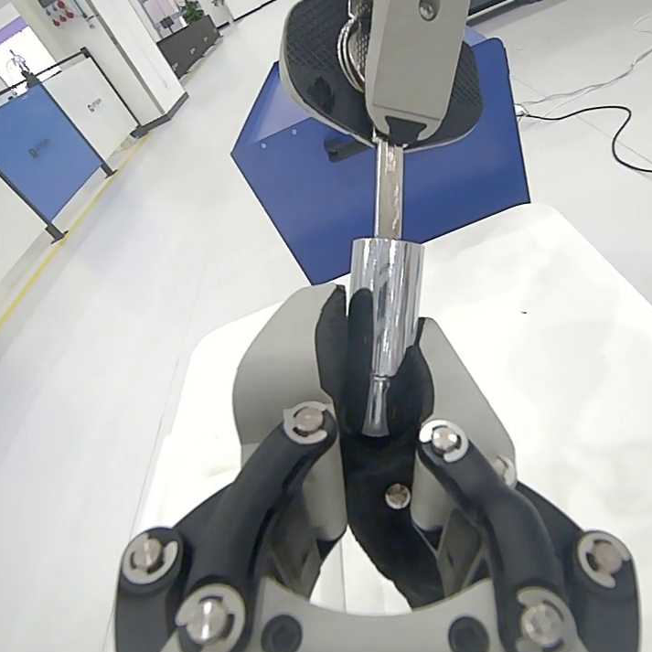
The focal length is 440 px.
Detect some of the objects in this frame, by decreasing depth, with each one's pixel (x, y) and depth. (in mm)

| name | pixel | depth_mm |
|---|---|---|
| white partition panel | [80, 90] | 4694 |
| blue partition panel | [318, 204] | 688 |

